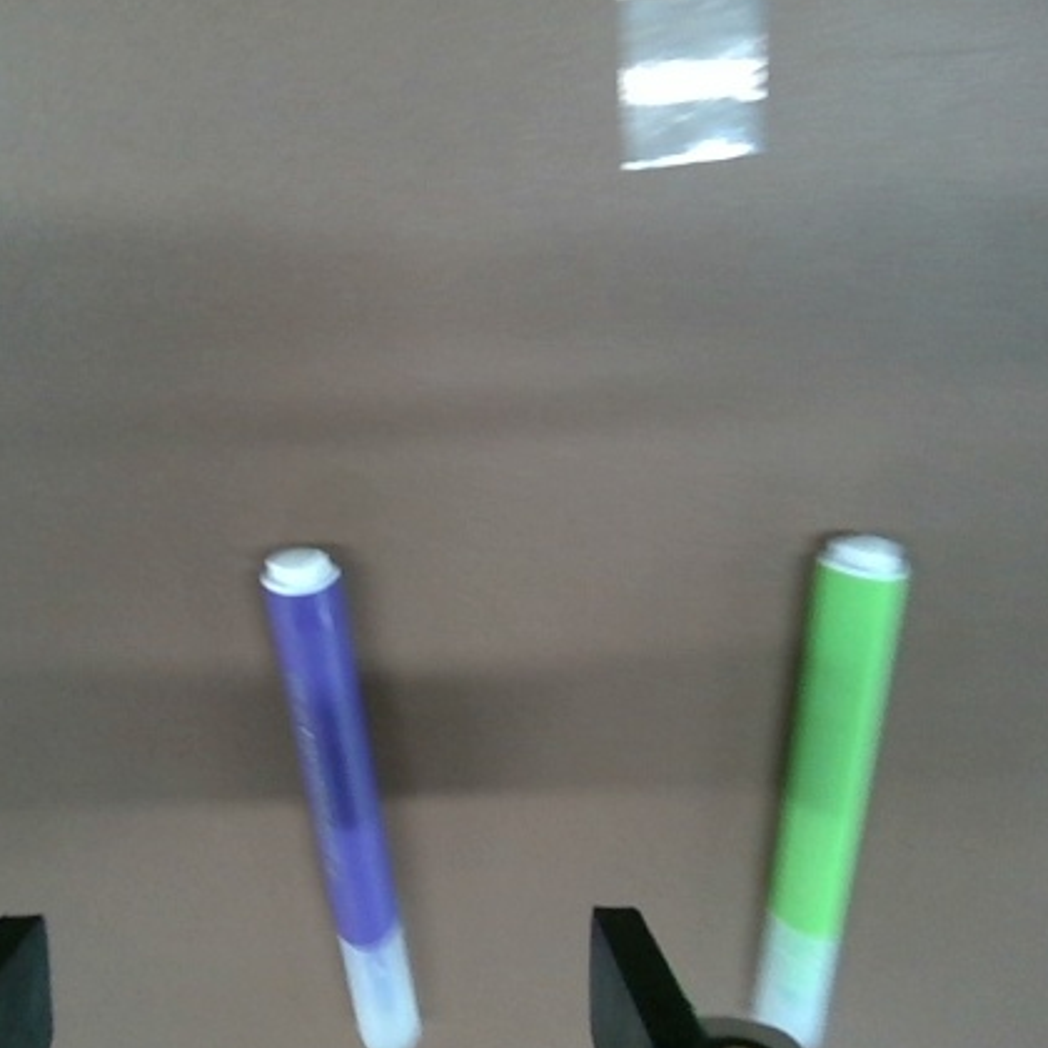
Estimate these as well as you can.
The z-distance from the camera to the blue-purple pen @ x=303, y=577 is 8.0 inches.
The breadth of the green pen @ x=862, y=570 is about 0.7 inches.
